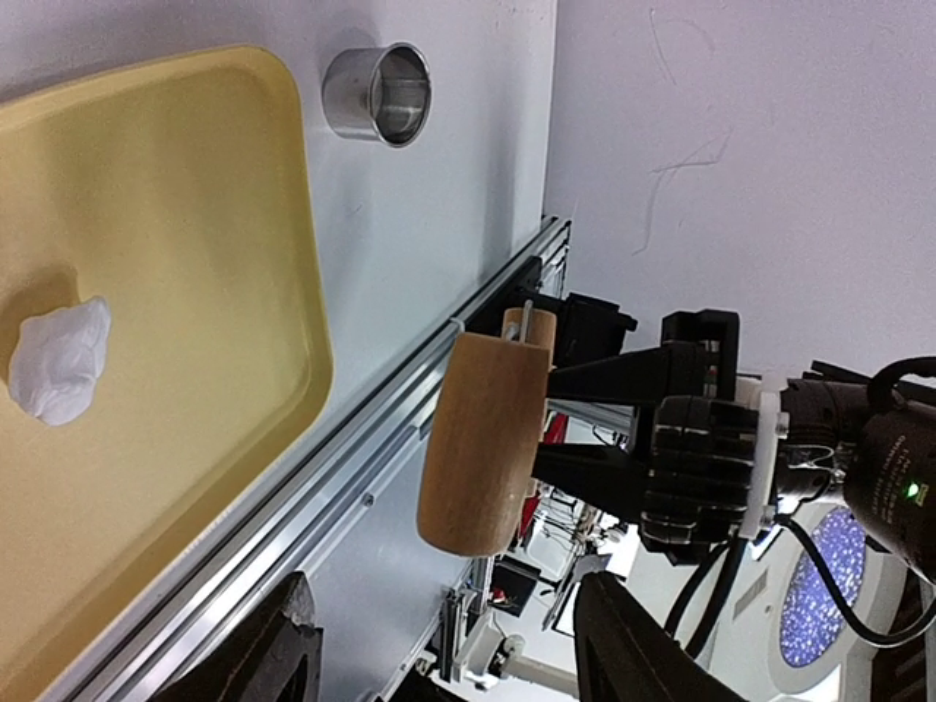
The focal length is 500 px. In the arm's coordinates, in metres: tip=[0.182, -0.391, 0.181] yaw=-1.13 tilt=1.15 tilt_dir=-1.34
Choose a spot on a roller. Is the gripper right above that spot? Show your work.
Roller: pixel (486, 438)
Spot straight below the gripper: (92, 396)
Gap right in the image: about 0.049 m
Gap up in the image: about -0.006 m
Image right, in the arm's axes = (cos(yaw), sin(yaw)) = (cos(-1.13), sin(-1.13)) = (0.427, -0.904)
Image up, in the arm's axes = (-sin(yaw), cos(yaw)) = (0.904, 0.427)
Move = gap right * image right + gap up * image up = 0.049 * (0.427, -0.904) + (-0.006) * (0.904, 0.427) = (0.015, -0.047) m
Goal = tip + move = (0.182, -0.391) + (0.015, -0.047) = (0.197, -0.438) m
Distance to move = sqrt(0.015^2 + (-0.047)^2) = 0.049 m
Lined up (within 0.02 m)? 0.049 >= 0.02, so no
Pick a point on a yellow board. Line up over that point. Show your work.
Yellow board: pixel (154, 183)
Spot straight below the gripper: (92, 396)
Gap right in the image: about 0.069 m
Gap up in the image: about 0.048 m
Image right, in the arm's axes = (cos(yaw), sin(yaw)) = (cos(-1.13), sin(-1.13)) = (0.427, -0.904)
Image up, in the arm's axes = (-sin(yaw), cos(yaw)) = (0.904, 0.427)
Move = gap right * image right + gap up * image up = 0.069 * (0.427, -0.904) + 0.048 * (0.904, 0.427) = (0.073, -0.042) m
Goal = tip + move = (0.182, -0.391) + (0.073, -0.042) = (0.255, -0.433) m
Distance to move = sqrt(0.073^2 + (-0.042)^2) = 0.084 m
Lined up already (within 0.02 m)? 0.084 >= 0.02, so no
